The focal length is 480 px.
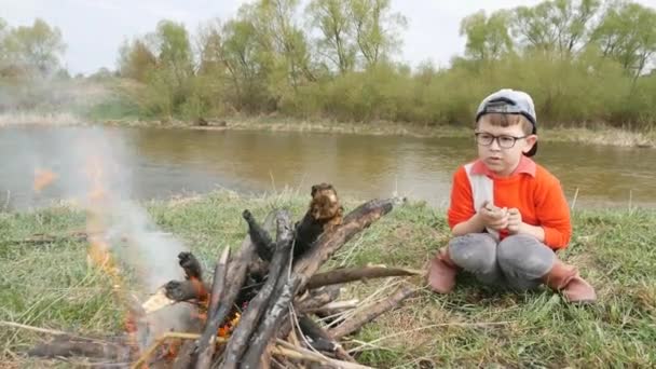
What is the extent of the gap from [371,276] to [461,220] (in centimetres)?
93

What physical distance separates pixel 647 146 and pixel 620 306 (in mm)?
22258

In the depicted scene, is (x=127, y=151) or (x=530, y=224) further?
(x=127, y=151)

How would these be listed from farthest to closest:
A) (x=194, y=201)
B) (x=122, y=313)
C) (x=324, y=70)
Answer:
(x=324, y=70), (x=194, y=201), (x=122, y=313)

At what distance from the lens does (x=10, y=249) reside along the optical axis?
376 centimetres

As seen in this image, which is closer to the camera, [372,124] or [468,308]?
[468,308]

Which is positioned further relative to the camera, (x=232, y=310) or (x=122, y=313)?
(x=122, y=313)

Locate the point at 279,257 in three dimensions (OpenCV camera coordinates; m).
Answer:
(-0.20, 0.30, 2.00)

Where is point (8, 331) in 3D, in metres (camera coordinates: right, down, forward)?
(-1.62, 0.75, 2.44)

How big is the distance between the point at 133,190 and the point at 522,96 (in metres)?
10.0

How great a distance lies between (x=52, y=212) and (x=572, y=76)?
1049 inches

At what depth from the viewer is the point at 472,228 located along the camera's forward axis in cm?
279

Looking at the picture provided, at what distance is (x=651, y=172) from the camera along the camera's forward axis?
14.9 metres

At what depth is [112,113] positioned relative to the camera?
1772 centimetres

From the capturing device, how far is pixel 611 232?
4.20m

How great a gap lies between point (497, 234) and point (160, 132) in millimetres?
24099

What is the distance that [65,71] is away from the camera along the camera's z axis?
25.3 ft

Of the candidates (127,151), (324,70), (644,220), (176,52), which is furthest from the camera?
(324,70)

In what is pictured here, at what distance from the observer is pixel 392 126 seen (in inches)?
1130

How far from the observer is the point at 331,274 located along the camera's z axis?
2199 mm

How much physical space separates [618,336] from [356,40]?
3260 centimetres

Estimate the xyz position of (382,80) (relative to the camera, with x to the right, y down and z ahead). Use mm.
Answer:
(3468, -6626, 30609)

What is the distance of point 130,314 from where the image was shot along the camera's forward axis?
241 centimetres
